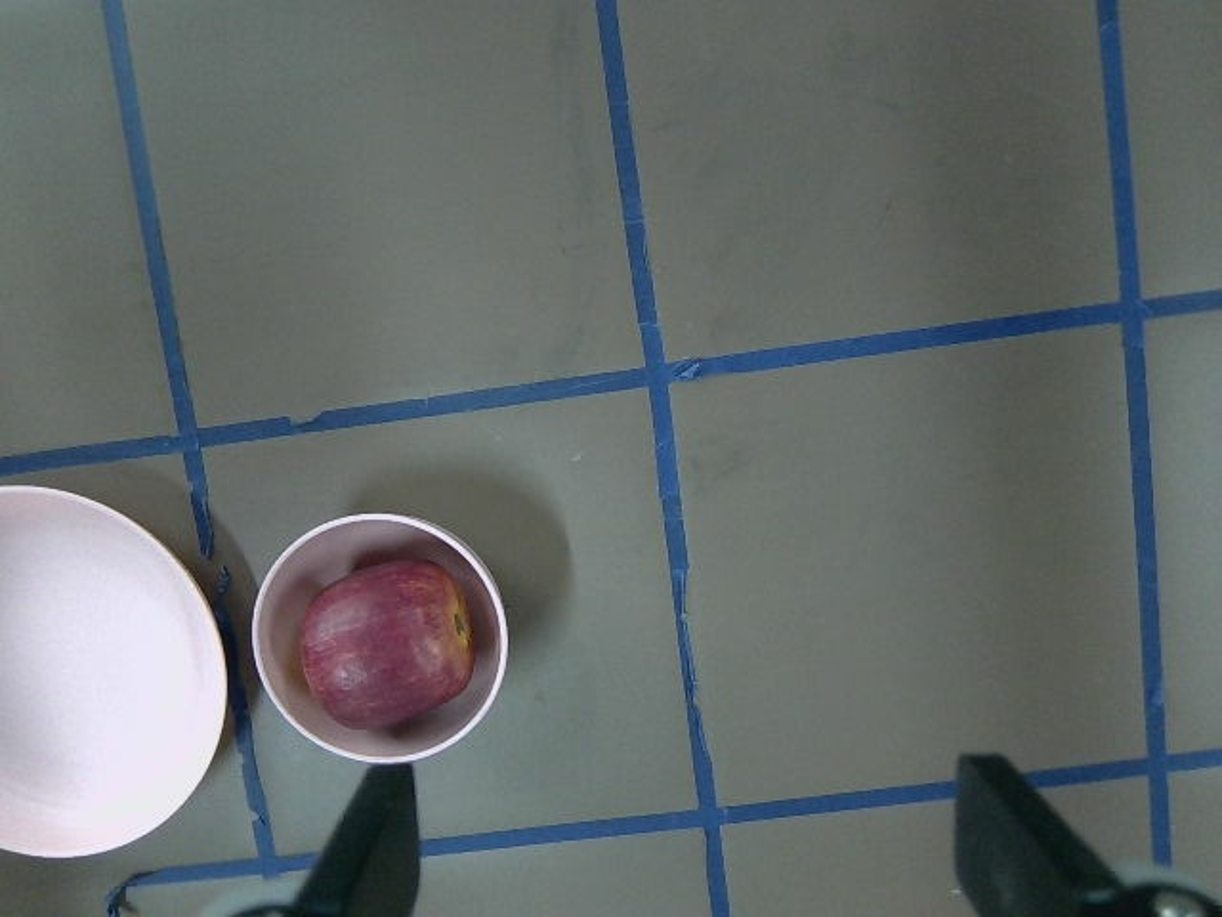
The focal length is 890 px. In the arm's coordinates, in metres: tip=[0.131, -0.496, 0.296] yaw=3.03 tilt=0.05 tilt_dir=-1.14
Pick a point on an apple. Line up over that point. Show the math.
Apple: at (386, 646)
Going straight down, the gripper lands at: (659, 541)
Gap right in the picture ≈ -0.122 m
Gap up in the picture ≈ -0.035 m
Picture right, in the arm's axes = (cos(yaw), sin(yaw)) = (cos(3.03), sin(3.03)) = (-0.994, 0.111)
Picture up, in the arm's axes = (-sin(yaw), cos(yaw)) = (-0.111, -0.994)
Move = gap right × picture right + gap up × picture up = -0.122 × (-0.994, 0.111) + (-0.035) × (-0.111, -0.994) = (0.125, 0.021) m
New position = tip + move = (0.131, -0.496) + (0.125, 0.021) = (0.256, -0.475) m
Distance to move = √(0.125² + 0.021²) = 0.127 m
Lined up before moving (within 0.02 m)? 0.127 ≥ 0.02, so no
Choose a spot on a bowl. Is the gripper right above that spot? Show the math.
Bowl: at (285, 585)
Going straight down, the gripper lands at: (659, 541)
Gap right in the picture ≈ -0.178 m
Gap up in the picture ≈ -0.012 m
Picture right, in the arm's axes = (cos(yaw), sin(yaw)) = (cos(3.03), sin(3.03)) = (-0.994, 0.111)
Picture up, in the arm's axes = (-sin(yaw), cos(yaw)) = (-0.111, -0.994)
Move = gap right × picture right + gap up × picture up = -0.178 × (-0.994, 0.111) + (-0.012) × (-0.111, -0.994) = (0.178, -0.008) m
New position = tip + move = (0.131, -0.496) + (0.178, -0.008) = (0.309, -0.504) m
Distance to move = √(0.178² + (-0.008)²) = 0.178 m
Lined up (within 0.02 m)? 0.178 ≥ 0.02, so no
